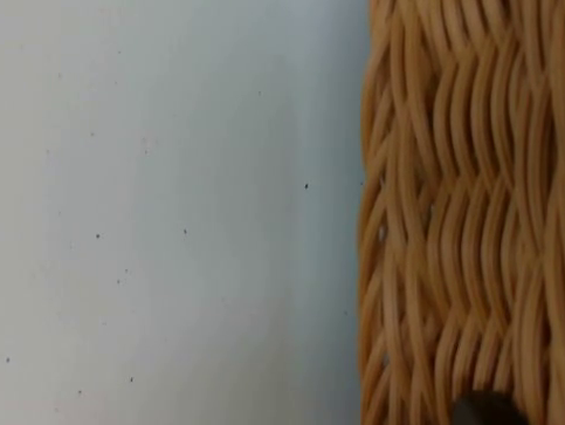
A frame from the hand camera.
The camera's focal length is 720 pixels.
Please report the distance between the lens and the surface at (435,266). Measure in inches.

Depth: 4.9 in.

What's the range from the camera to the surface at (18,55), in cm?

About 17.1 cm.

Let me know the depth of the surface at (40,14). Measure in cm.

Somewhere near 17.2 cm.

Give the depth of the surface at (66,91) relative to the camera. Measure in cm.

Its depth is about 17.6 cm.

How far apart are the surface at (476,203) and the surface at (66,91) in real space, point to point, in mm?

Somewhere around 106 mm.

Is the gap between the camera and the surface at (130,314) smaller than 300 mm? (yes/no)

Yes.

